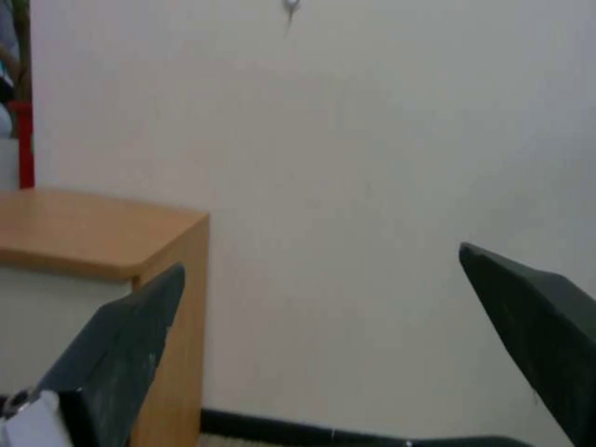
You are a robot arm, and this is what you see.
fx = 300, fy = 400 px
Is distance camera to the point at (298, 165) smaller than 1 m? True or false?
True

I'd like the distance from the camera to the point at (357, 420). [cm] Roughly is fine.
82 cm

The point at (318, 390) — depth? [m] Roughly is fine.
0.81 m

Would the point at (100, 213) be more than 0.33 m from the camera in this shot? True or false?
True

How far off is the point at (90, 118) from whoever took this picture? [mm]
698 mm

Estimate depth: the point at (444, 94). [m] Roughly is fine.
0.70 m

